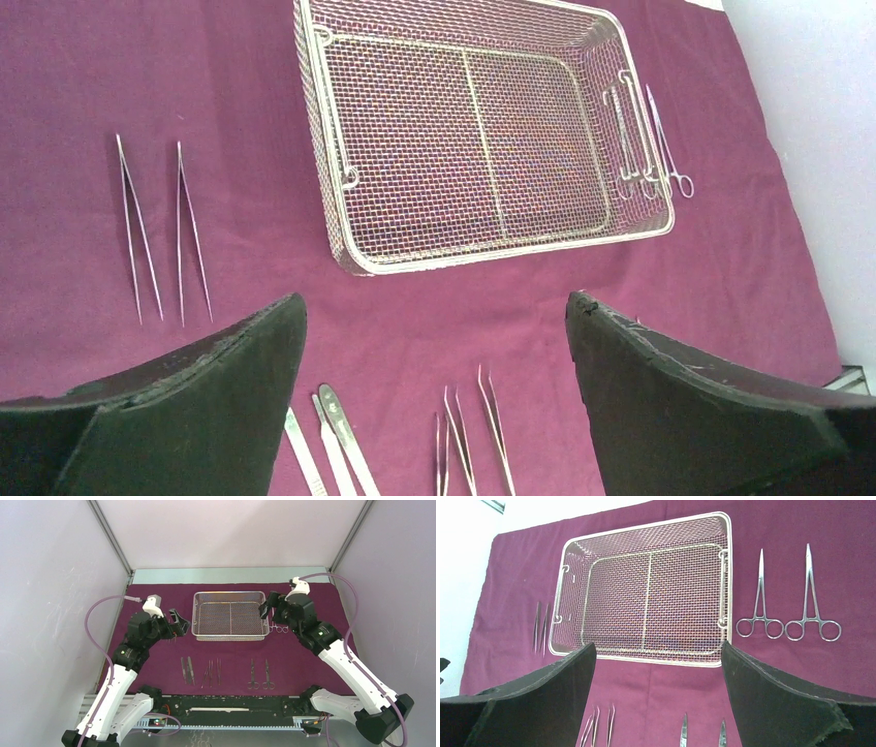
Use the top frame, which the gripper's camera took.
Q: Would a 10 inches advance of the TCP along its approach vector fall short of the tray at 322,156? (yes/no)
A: no
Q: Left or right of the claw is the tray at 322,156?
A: Left, no doubt.
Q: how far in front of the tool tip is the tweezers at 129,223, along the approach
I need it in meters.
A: Roughly 0.125 meters.
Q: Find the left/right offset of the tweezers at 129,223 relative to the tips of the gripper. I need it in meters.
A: 0.211 meters left.
